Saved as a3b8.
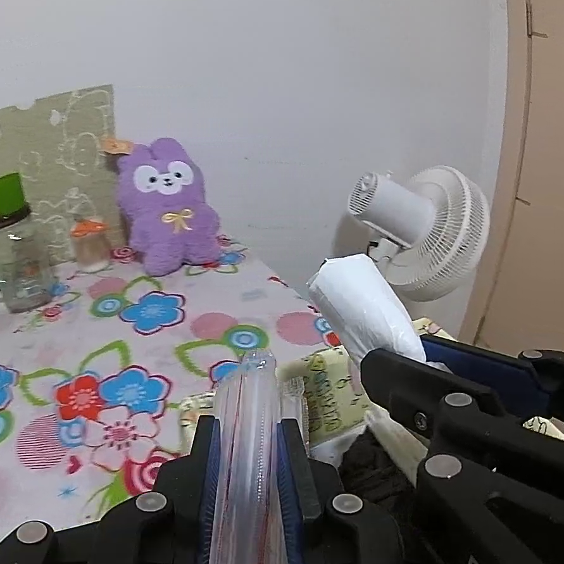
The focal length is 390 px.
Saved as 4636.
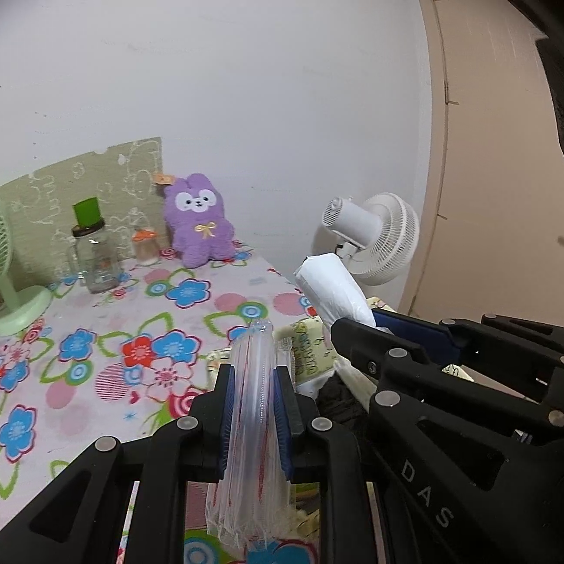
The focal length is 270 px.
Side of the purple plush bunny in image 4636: left.
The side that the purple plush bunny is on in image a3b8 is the left.
